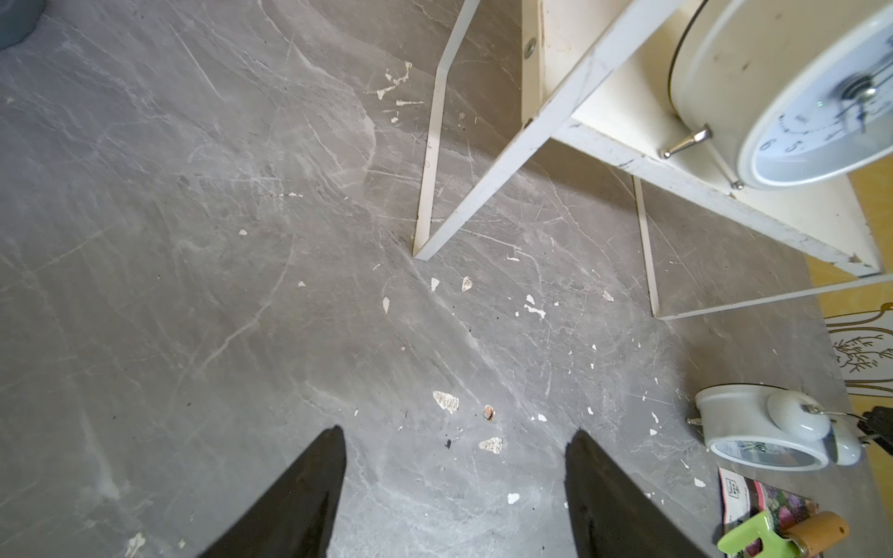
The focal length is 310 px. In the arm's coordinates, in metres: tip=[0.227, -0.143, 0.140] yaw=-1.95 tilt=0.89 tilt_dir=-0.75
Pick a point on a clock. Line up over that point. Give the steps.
Clock: at (783, 68)
Spot straight below the gripper: (368, 416)
Gap right in the picture ≈ 0.081 m
Gap up in the picture ≈ 0.103 m
Picture right, in the arm's axes = (cos(yaw), sin(yaw)) = (cos(-1.95), sin(-1.95)) = (-0.370, -0.929)
Picture up, in the arm's axes = (-sin(yaw), cos(yaw)) = (0.929, -0.370)
Move = gap right · picture right + gap up · picture up = 0.081 · (-0.370, -0.929) + 0.103 · (0.929, -0.370) = (0.066, -0.113) m
Target = tip + move = (0.227, -0.143) + (0.066, -0.113) = (0.293, -0.256) m
Distance to move = √(0.066² + (-0.113)²) = 0.131 m
Already lined up (within 0.02 m)? 0.131 ≥ 0.02, so no
